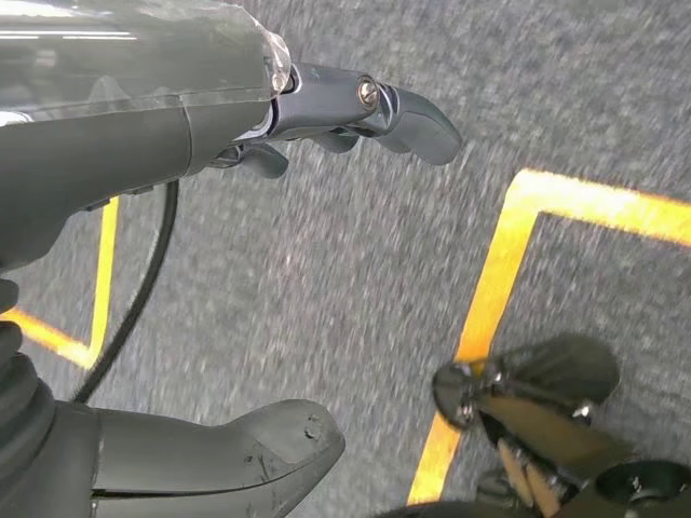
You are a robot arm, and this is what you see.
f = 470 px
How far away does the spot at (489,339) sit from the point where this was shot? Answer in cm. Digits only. 57.5
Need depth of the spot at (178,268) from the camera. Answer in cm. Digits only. 75.7
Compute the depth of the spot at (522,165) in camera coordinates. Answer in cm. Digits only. 53.9
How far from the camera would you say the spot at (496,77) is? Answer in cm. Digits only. 53.9
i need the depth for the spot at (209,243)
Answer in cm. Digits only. 72.7
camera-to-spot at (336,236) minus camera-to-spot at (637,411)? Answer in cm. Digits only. 12.2
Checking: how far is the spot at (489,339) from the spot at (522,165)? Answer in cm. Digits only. 21.1
